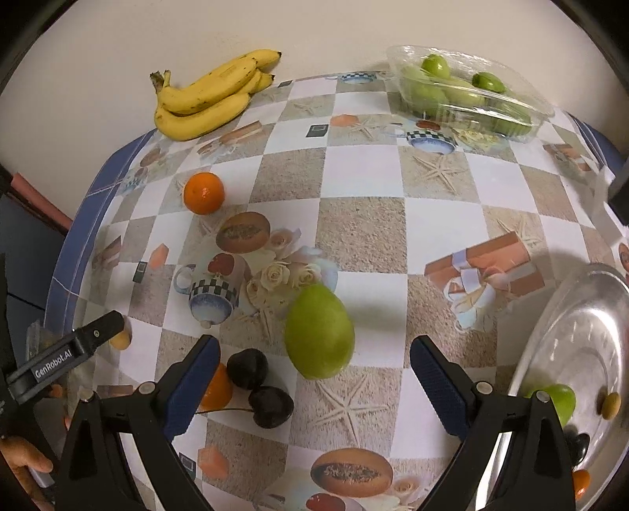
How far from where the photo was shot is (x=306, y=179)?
0.657 ft

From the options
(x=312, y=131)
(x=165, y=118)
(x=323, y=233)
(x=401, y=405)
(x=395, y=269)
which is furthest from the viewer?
(x=165, y=118)

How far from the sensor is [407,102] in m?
0.19

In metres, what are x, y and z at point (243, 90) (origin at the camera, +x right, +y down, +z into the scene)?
(-0.099, -0.256, 0.262)

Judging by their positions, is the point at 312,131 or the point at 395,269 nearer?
the point at 395,269

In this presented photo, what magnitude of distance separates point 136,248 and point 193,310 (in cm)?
13.6

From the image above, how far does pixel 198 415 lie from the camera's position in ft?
0.49

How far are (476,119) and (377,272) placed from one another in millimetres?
205

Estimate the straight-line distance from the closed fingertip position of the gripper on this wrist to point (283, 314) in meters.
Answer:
0.04

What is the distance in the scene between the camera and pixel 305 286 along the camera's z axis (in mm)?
167

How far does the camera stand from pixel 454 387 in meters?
0.07

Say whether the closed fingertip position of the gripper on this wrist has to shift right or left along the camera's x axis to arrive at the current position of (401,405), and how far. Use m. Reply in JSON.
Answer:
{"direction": "right", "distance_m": 0.053}

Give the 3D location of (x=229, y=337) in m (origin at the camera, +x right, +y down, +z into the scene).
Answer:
(-0.062, 0.050, 0.167)

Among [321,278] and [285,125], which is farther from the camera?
[285,125]

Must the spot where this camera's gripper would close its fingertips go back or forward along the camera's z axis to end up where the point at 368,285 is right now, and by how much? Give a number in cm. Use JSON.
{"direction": "forward", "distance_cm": 2.7}

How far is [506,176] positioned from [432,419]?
0.697ft

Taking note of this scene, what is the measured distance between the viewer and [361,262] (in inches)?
6.41

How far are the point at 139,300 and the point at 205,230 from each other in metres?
0.10

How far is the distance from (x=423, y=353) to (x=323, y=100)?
11.75 inches

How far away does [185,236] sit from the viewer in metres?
0.21

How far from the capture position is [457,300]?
0.451 feet

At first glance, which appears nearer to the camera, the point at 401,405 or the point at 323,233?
the point at 401,405

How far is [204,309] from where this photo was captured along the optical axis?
0.18 metres

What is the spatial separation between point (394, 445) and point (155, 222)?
1.030 feet

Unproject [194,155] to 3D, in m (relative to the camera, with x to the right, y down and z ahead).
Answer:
(-0.158, -0.152, 0.267)

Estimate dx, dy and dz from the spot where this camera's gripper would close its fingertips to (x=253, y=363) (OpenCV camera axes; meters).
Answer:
(-0.037, 0.020, 0.006)

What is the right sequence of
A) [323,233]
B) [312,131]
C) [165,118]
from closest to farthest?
[323,233], [312,131], [165,118]
